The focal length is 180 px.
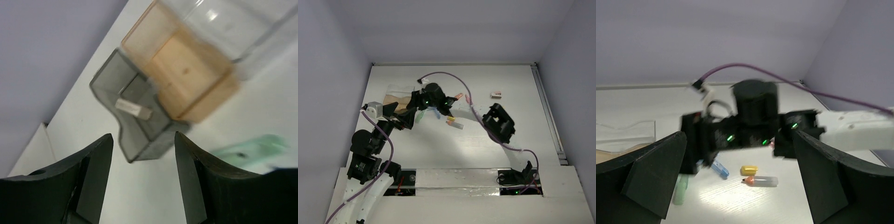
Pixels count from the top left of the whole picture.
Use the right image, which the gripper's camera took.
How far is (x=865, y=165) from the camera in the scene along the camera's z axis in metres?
0.077

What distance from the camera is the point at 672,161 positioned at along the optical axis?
0.125 m

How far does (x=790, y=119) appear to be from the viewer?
1.010 ft

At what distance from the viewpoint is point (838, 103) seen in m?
0.915

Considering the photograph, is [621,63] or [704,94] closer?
[704,94]

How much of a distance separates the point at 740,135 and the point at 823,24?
2.698 feet

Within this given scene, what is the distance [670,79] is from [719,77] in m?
0.203

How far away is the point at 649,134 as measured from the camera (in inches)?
20.29

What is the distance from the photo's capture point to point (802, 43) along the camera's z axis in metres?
0.891

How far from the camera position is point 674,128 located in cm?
55.6

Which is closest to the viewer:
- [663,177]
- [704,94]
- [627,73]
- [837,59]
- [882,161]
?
[663,177]

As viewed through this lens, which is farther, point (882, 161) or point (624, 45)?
point (882, 161)

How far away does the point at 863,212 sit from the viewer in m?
0.066

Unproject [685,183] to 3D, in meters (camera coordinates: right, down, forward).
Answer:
(-0.149, 0.168, 0.443)

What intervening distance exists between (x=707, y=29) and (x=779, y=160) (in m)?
0.516

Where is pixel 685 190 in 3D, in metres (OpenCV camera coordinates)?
(-0.146, 0.181, 0.432)

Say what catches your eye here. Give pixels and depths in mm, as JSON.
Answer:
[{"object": "yellow cap", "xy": [749, 170], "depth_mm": 506}]

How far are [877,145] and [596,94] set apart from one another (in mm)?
737
